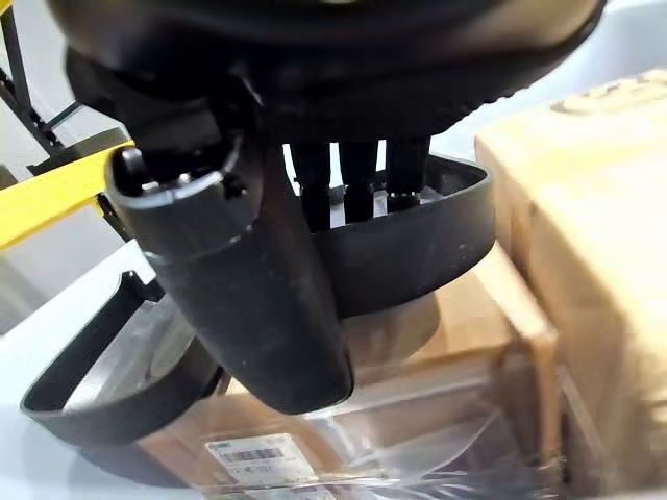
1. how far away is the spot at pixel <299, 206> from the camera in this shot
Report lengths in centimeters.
7.2
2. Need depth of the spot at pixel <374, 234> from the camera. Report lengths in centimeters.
8.5
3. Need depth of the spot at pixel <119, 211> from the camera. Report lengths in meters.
0.062
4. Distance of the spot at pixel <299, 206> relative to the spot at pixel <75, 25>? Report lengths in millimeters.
45
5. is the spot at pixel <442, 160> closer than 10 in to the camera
yep
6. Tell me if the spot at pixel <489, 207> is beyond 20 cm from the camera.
nope
